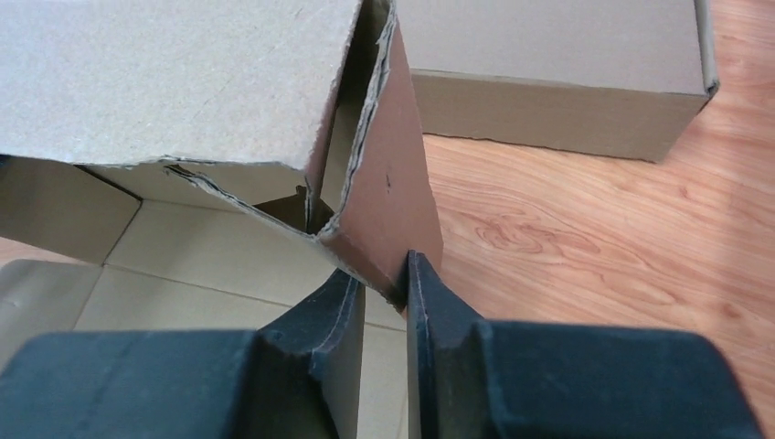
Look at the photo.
<question>Toward the box at x=568, y=75: must the cardboard at x=208, y=107 shift left or right in the frame?</question>
<answer>right</answer>
<question>Looking at this image, if the gripper moves 30 centimetres forward, will the fingertips travel beyond the box at x=568, y=75?</question>
<answer>yep</answer>
<question>Does the cardboard at x=208, y=107 have to move farther from or closer to the camera to get to the box at x=568, y=75?</question>
<answer>farther</answer>
